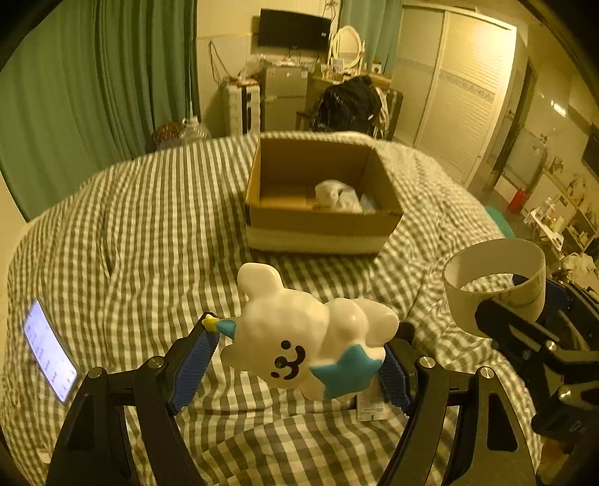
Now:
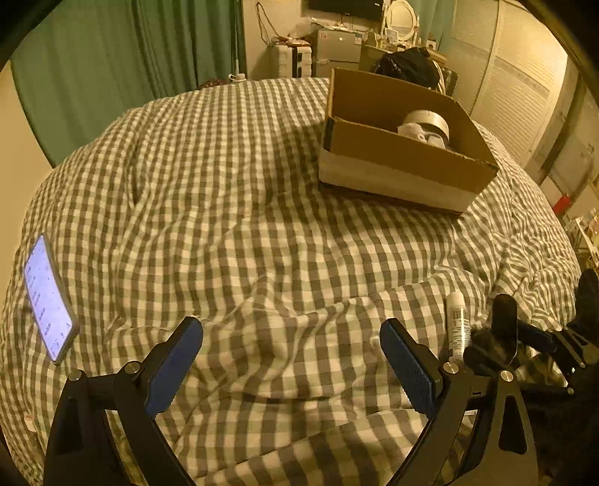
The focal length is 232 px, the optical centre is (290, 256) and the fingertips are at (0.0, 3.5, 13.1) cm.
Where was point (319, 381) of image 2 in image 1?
[253, 398]
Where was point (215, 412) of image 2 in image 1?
[188, 423]
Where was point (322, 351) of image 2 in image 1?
[253, 378]
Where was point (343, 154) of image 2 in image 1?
[262, 228]
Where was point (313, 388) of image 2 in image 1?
[249, 403]
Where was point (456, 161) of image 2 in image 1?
[358, 218]
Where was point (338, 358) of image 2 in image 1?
[265, 382]
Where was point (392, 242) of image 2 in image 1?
[308, 292]
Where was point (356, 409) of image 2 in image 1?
[283, 417]
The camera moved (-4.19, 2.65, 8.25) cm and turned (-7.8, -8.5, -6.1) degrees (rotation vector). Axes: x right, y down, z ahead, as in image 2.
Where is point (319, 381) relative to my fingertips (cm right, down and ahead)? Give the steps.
In image 1: (253, 398)
Lens distortion: too large to triangulate
Estimated depth ≈ 15.0 cm
Right of the camera ≈ 2.1 cm
Down from the camera ≈ 9.1 cm
Offset = (right, down, depth) - fingertips = (2.1, 9.1, 15.0) - (0.0, 3.5, 13.1) = (2.1, 5.6, 1.9) cm
Between the fingers? no
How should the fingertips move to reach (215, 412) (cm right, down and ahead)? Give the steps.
In image 1: (188, 423)
Lens distortion: too large to triangulate
Estimated depth ≈ 13.6 cm
Right of the camera ≈ -5.6 cm
Down from the camera ≈ 11.5 cm
Offset = (right, down, depth) - fingertips = (-5.6, 11.5, 13.6) - (0.0, 3.5, 13.1) = (-5.6, 8.0, 0.5) cm
Between the fingers? no
